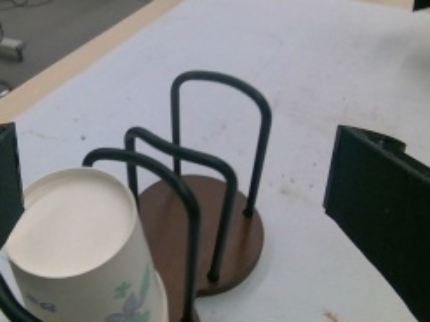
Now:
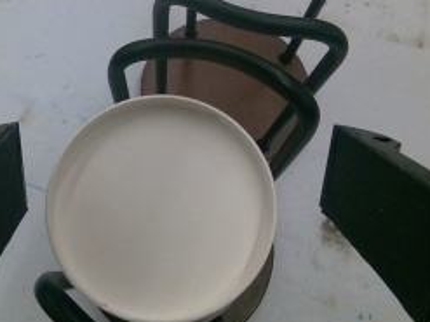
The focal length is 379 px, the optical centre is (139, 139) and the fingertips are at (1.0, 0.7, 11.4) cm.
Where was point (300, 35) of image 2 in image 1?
[197, 163]
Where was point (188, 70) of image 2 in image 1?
[169, 203]
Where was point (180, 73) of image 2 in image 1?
[162, 205]
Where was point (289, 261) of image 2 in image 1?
out of view
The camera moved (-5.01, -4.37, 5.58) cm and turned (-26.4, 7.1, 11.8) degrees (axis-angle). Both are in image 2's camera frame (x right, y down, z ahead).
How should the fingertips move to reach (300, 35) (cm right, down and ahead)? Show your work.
Match in image 1: (197, 163)
Lens distortion: small
Without the rotation = (197, 163) rotated by (26.4, -7.1, -11.8) degrees = (137, -27)
Parallax in x = 137 − 300 = -163 px
Pixels from centre = 137 − 139 = -2 px
Depth = (focal length × move right − pixels from centre × move ahead) / parallax = (379 × (-5.01) − (-2) × 5.58) / (-163) = (-1898.79 − (-11.16)) / (-163) = -1887.63 / (-163) = 11.6 cm
Right of the camera = (x − centre x) × depth / focal length = (300 − 139) × 11.6 / 379 = 4.9 cm
Down from the camera = (y − centre y) × depth / focal length = (35 − 139) × 11.6 / 379 = -3.2 cm
Offset = (right, down, depth) − fingertips = (4.9, -3.2, 11.6) − (1.0, 0.7, 11.4) = (3.9, -3.9, 0.2) cm
Would the fingertips close on that exact spot? no
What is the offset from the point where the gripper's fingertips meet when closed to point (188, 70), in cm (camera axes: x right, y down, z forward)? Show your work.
Match in image 1: (169, 203)
Lens distortion: small
Without the rotation = (169, 203) rotated by (26.4, -7.1, -11.8) degrees = (116, 23)
Parallax in x = 116 − 188 = -72 px
Pixels from centre = 116 − 139 = -23 px
Depth = (focal length × move right − pixels from centre × move ahead) / parallax = (379 × (-5.01) − (-23) × 5.58) / (-72) = (-1898.79 − (-128.34)) / (-72) = -1770.45 / (-72) = 24.6 cm
Right of the camera = (x − centre x) × depth / focal length = (188 − 139) × 24.6 / 379 = 3.2 cm
Down from the camera = (y − centre y) × depth / focal length = (70 − 139) × 24.6 / 379 = -4.5 cm
Offset = (right, down, depth) − fingertips = (3.2, -4.5, 24.6) − (1.0, 0.7, 11.4) = (2.2, -5.2, 13.2) cm
Would the fingertips close on that exact spot? no
